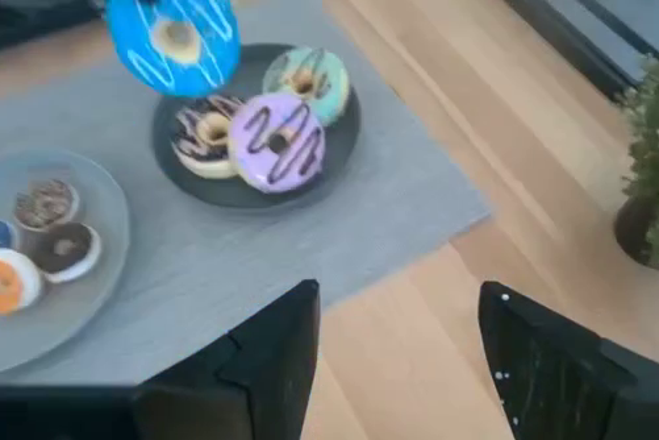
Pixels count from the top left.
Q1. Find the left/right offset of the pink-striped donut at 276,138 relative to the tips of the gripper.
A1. Around 86mm to the left.

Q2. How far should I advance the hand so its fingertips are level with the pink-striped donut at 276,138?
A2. Approx. 272mm.

